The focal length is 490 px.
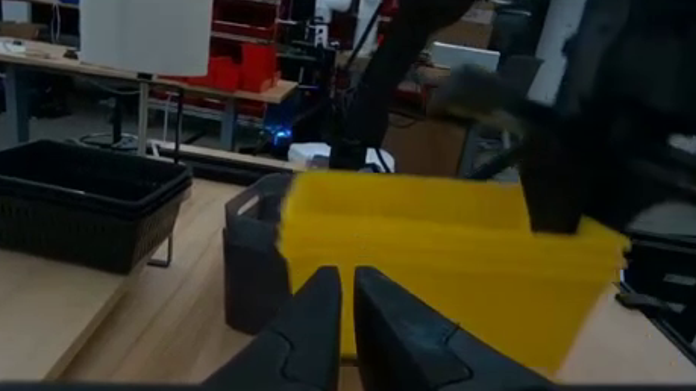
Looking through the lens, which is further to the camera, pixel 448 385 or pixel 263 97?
pixel 263 97

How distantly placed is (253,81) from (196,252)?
198.3 centimetres

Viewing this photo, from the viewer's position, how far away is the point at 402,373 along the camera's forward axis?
7.2cm

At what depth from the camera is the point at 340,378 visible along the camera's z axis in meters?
0.371

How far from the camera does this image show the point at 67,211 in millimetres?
353

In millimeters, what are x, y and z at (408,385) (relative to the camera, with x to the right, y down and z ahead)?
(9, 27, 71)

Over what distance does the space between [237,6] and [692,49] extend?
12.887ft

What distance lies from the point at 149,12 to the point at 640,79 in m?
0.520

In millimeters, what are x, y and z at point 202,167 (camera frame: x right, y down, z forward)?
(-235, -45, 773)

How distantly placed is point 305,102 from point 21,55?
152.6 cm

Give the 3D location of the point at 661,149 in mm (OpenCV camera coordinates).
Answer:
(155, -23, 255)

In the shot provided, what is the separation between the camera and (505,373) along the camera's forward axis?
0.063 metres

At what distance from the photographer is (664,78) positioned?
0.762ft

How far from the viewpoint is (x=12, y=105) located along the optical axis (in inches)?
99.43

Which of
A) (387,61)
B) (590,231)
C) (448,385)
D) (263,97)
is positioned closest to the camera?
(448,385)

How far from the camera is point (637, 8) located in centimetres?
25.3

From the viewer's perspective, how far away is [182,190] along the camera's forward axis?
16.39 inches

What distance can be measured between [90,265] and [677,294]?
2.718ft

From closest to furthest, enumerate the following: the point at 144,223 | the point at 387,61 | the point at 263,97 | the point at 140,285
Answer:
the point at 144,223
the point at 140,285
the point at 387,61
the point at 263,97

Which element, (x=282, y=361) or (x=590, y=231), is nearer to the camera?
(x=282, y=361)

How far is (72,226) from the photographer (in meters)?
0.361

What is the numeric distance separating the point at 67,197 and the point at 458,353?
14.09 inches

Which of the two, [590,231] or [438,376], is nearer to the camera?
[438,376]
